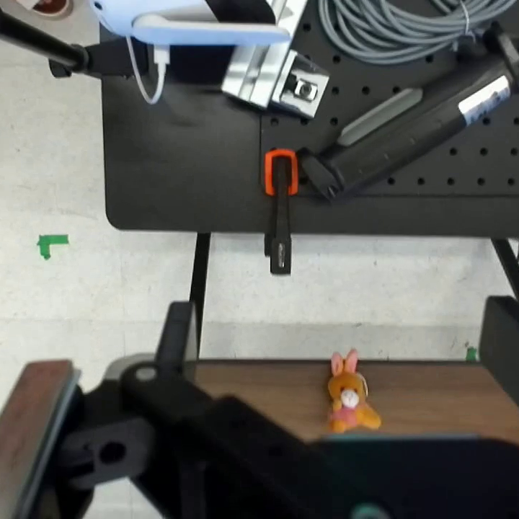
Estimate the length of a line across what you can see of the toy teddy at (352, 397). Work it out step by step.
True size ≈ 8.0 cm
Edge pixels: (348, 353), (355, 426)
Apparent size = √((355 − 348)² + (426 − 353)²) = 73 px
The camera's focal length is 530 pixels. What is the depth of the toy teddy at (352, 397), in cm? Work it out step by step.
Distance = focal length × true size / apparent size = 530 × 8.0 / 73 = 58.1 cm
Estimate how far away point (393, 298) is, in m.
1.337
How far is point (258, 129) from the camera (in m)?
0.510
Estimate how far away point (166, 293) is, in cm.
136.2
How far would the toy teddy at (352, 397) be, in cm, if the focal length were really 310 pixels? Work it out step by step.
Distance = focal length × true size / apparent size = 310 × 8.0 / 73 = 34.0 cm
